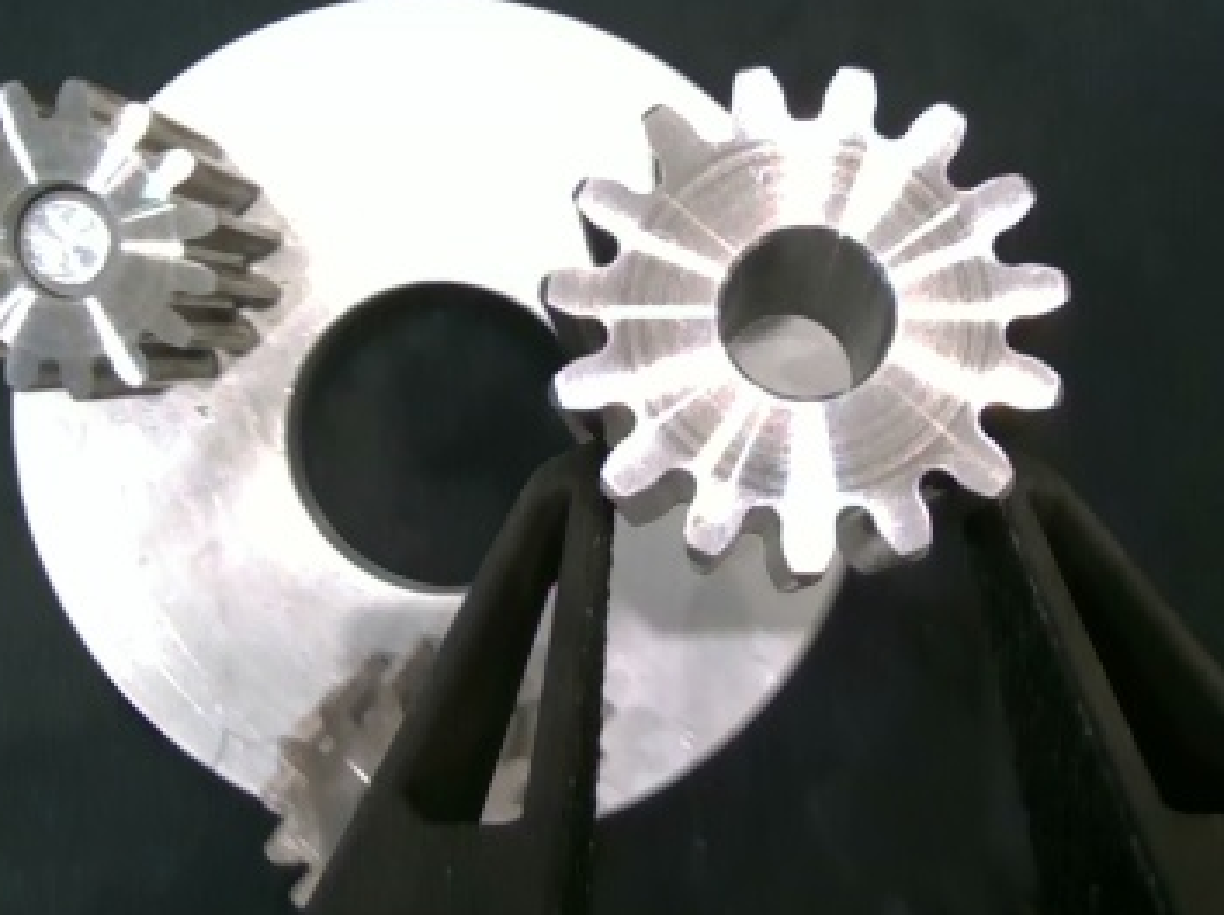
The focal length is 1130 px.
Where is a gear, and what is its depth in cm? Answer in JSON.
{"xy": [802, 220], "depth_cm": 10.3}
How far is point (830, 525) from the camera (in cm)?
10.1
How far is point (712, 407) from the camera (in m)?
0.10
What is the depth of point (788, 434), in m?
0.10
